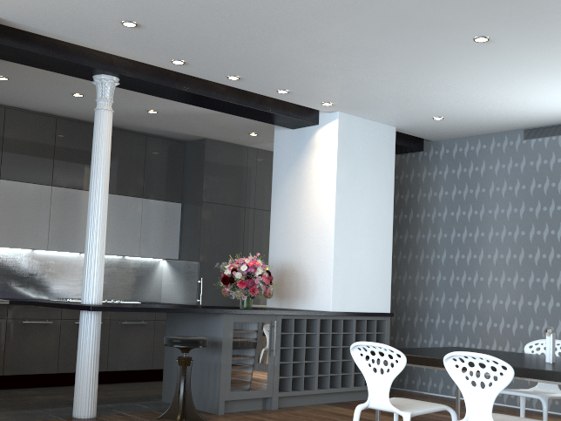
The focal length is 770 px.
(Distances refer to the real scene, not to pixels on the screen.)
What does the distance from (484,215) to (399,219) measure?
122 cm

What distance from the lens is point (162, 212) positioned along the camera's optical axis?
381 inches

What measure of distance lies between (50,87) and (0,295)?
2548 mm

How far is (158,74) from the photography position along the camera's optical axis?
22.5 feet

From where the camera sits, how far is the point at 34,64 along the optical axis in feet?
21.0

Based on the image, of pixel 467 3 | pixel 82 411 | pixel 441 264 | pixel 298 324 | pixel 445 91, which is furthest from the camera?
pixel 441 264

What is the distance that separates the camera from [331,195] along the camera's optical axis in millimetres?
7961

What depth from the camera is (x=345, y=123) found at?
8.08 metres

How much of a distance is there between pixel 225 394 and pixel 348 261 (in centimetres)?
200

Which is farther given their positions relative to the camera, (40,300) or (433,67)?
(40,300)

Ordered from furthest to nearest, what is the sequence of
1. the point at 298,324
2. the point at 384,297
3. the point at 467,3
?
the point at 384,297 → the point at 298,324 → the point at 467,3

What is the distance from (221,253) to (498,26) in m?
5.24

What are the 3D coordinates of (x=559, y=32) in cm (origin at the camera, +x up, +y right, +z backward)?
(124, 195, -543)

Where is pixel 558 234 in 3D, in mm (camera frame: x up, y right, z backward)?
(-254, 2887, -8032)

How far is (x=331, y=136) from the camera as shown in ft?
26.4

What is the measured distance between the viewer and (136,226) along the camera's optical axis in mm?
9405

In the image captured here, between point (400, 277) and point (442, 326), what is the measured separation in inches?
33.6

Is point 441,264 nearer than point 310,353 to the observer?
No

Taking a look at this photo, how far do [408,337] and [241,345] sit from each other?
296 cm

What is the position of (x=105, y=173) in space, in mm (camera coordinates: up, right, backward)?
(320, -1493, -6599)

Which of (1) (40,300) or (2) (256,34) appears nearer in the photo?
(2) (256,34)

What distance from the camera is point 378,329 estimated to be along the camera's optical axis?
27.9 ft

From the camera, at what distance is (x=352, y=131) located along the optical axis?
8.14 meters
